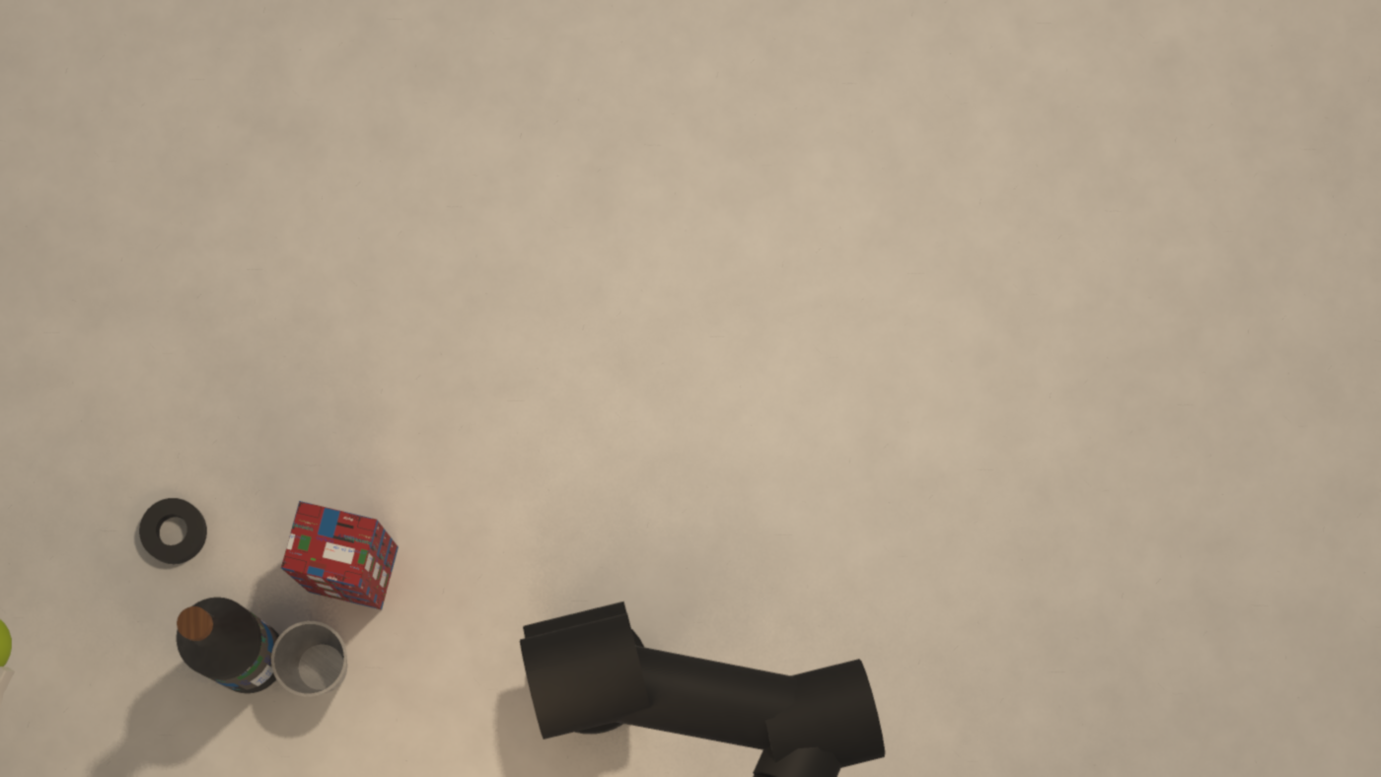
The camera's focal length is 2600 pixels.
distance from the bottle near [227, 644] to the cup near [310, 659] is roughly 0.2 metres
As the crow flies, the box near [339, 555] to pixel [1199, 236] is 1.0 metres.
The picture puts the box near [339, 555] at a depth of 2.5 metres.
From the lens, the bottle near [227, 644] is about 2.4 metres away.
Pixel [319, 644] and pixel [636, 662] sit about 0.5 metres from each other.
